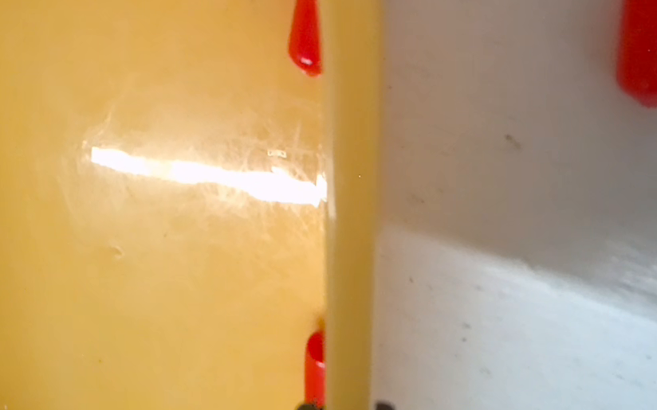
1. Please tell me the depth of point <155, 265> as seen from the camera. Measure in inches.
6.0 inches.
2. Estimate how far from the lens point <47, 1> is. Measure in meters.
0.125 meters.
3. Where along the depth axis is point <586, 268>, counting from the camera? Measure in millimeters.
114 millimeters.
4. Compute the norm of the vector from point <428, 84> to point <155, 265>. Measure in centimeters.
9.1 centimeters.
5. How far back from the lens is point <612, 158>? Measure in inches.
4.0 inches.
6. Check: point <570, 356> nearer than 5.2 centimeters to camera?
No.
